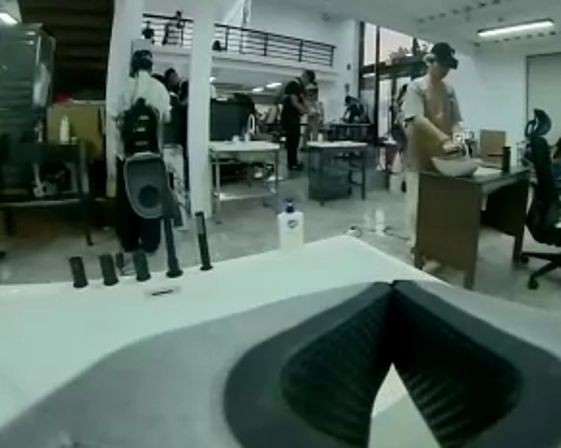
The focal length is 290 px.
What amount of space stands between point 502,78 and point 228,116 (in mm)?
4417

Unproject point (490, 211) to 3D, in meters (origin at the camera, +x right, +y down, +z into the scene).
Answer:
(1.580, -0.016, 1.866)

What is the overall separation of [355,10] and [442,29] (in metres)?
1.602

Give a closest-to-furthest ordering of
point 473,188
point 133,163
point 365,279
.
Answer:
point 365,279, point 473,188, point 133,163

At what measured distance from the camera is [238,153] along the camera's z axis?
3.116 metres

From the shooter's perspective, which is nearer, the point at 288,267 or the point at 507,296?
the point at 288,267

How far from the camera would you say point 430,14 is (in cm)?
315.8

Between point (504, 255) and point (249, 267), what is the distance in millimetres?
2015

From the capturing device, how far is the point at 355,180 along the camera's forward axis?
445.7 centimetres

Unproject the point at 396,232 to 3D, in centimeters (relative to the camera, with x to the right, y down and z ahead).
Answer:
(107.6, 11.8, 267.3)

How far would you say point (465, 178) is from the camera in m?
1.385

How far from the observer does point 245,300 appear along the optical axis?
96.8cm

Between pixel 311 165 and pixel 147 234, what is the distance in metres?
2.158

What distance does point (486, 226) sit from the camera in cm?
192.9

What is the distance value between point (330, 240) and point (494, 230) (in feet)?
5.086

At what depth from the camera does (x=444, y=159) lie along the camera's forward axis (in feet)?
4.852

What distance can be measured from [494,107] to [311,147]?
11.011ft

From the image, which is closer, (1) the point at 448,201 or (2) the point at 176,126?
(1) the point at 448,201

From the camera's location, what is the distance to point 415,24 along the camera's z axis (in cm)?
345.9

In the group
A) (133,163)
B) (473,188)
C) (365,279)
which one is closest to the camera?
(365,279)

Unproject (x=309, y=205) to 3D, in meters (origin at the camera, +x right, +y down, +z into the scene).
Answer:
(0.351, -0.222, 3.712)

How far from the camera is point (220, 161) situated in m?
3.369

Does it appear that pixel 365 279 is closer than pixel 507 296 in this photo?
Yes
